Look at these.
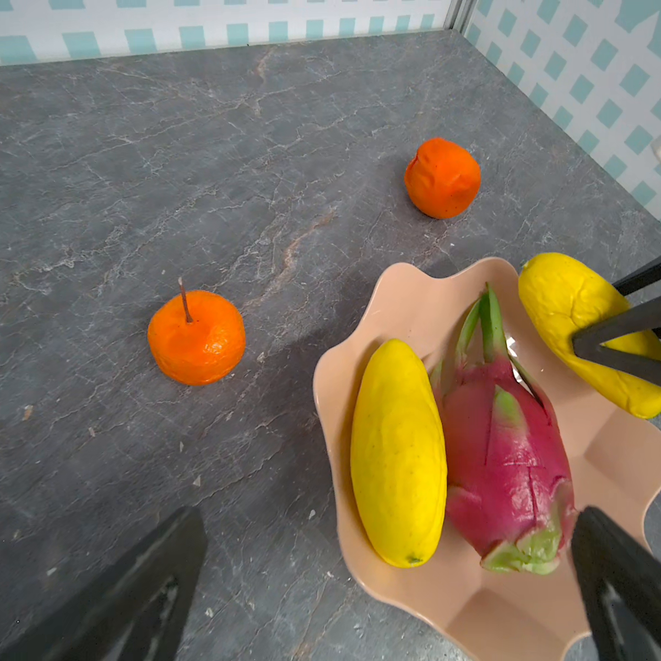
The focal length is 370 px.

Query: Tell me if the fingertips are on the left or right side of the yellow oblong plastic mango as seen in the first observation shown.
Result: left
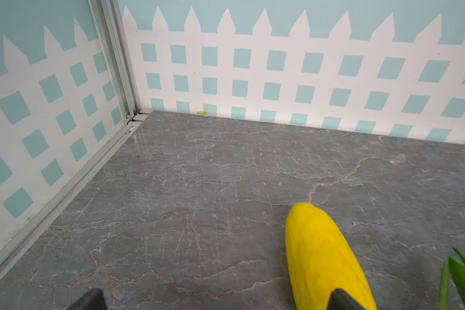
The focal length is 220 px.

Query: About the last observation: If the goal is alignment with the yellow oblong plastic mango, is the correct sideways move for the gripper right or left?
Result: right
